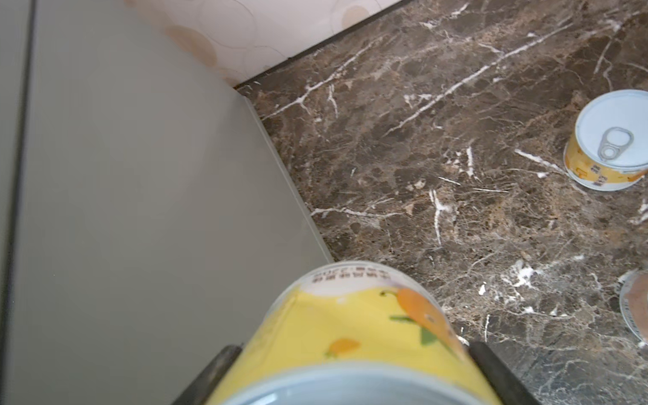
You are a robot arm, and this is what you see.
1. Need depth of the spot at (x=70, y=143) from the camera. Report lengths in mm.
210 mm
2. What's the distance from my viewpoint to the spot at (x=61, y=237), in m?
0.171 m
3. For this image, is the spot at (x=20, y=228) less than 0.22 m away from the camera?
yep
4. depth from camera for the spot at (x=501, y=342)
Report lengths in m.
0.297 m
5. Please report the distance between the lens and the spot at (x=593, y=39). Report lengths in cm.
31.6 cm
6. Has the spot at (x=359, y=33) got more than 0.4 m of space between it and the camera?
yep
